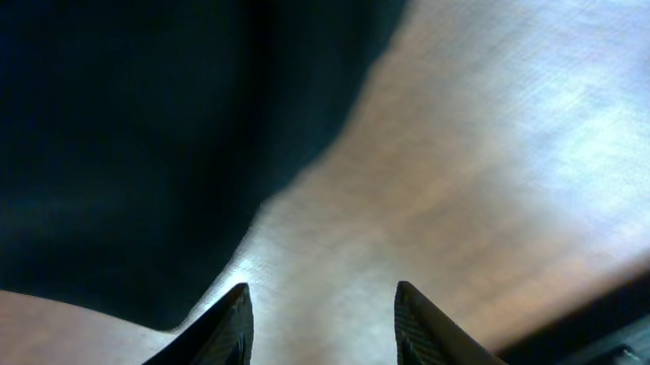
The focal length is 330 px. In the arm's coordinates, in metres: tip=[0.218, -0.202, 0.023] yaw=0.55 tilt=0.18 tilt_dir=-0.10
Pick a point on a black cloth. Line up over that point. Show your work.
Black cloth: pixel (177, 99)
Spot straight below the gripper: (309, 221)
Error right in the picture ≈ -0.038 m
Error up in the picture ≈ 0.048 m
Picture right, in the arm's axes = (cos(yaw), sin(yaw)) = (cos(0.55), sin(0.55)) = (0.853, 0.523)
Picture up, in the arm's axes = (-sin(yaw), cos(yaw)) = (-0.523, 0.853)
Move = error right × picture right + error up × picture up = -0.038 × (0.853, 0.523) + 0.048 × (-0.523, 0.853) = (-0.058, 0.021) m
New position = tip + move = (0.218, -0.202) + (-0.058, 0.021) = (0.160, -0.181) m
Length of the move = √((-0.058)² + 0.021²) = 0.062 m
Already lined up (within 0.02 m)? 0.062 ≥ 0.02, so no
